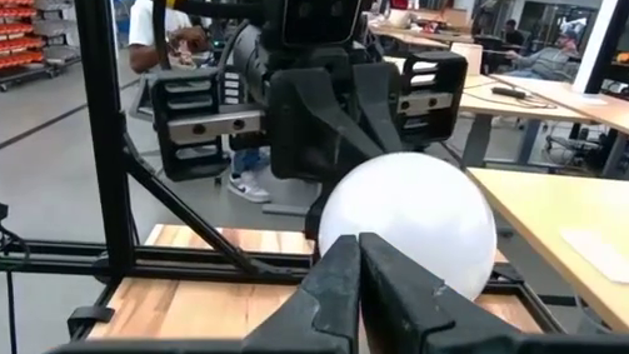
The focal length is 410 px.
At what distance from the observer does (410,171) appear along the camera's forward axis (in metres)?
0.145

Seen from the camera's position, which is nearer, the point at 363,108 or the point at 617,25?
the point at 363,108

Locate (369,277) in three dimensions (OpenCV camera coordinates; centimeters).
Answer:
(1.3, 2.3, 9.2)

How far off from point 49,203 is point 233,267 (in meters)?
1.948

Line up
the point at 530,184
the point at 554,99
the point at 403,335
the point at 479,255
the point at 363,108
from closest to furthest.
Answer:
the point at 403,335 → the point at 479,255 → the point at 363,108 → the point at 530,184 → the point at 554,99

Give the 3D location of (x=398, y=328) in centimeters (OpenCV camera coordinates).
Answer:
(1.5, 2.8, 7.3)

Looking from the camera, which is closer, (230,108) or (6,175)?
(230,108)

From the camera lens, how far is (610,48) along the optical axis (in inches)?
93.58

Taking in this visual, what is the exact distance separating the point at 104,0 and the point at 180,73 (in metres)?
0.427

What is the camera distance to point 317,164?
0.204 metres

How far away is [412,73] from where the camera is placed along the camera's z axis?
0.243m

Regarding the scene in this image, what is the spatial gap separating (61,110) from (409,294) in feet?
13.697

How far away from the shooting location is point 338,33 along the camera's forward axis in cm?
21.7

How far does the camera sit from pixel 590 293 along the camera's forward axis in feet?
2.182

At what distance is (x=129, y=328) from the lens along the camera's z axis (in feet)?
1.933

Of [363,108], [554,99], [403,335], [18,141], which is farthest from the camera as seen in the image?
[18,141]

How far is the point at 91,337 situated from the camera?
561mm

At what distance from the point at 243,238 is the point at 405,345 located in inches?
30.22

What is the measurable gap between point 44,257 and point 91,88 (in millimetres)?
331

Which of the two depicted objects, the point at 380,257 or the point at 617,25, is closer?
the point at 380,257

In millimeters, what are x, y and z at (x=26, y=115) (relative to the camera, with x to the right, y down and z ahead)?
(-2362, -503, 3328)

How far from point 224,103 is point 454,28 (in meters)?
4.368

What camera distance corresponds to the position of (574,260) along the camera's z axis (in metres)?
0.744
